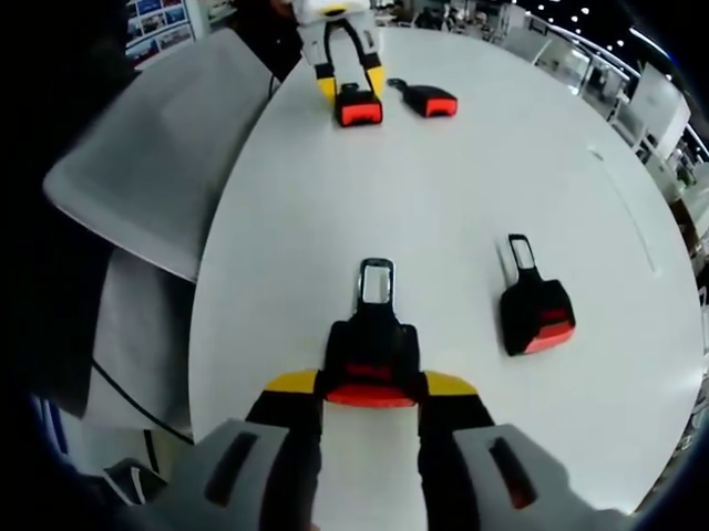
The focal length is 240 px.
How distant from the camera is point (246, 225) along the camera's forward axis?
0.584ft

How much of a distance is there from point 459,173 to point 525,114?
27.6 cm

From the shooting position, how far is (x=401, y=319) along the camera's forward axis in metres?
0.140

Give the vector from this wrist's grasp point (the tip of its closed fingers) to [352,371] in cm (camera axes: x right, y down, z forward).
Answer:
(-0.9, -1.2, -1.6)

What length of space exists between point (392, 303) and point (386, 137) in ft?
0.580

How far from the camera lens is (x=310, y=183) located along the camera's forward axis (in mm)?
192

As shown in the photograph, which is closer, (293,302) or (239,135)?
(293,302)

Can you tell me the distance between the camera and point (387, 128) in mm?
225

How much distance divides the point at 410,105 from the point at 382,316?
27.6cm

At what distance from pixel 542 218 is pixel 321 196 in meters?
0.202

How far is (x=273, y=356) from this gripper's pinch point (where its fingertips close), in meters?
0.061

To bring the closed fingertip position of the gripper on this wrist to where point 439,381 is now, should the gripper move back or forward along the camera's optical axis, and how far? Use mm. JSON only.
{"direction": "back", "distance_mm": 33}

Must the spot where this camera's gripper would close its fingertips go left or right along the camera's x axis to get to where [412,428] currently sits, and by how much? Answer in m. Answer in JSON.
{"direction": "right", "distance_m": 0.025}

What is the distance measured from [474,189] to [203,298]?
0.244 m

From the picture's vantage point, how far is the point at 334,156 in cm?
20.7

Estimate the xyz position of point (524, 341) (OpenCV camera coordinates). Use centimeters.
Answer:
(9.4, 4.1, 10.8)

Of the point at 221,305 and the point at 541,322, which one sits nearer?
the point at 541,322

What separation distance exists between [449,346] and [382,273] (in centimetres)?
6.3

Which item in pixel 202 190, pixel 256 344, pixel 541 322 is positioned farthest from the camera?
pixel 202 190

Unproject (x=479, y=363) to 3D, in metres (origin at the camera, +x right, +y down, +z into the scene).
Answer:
(0.072, 0.057, 0.124)

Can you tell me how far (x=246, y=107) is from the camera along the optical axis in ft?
0.897

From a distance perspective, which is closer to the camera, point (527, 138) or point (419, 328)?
point (419, 328)

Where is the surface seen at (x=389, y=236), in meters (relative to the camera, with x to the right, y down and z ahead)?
(0.019, -0.025, 0.165)

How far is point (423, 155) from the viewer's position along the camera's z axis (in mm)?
202

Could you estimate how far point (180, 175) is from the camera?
0.170 m

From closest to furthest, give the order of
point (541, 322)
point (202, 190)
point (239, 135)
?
1. point (541, 322)
2. point (202, 190)
3. point (239, 135)

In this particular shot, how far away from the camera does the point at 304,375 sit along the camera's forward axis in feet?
0.315
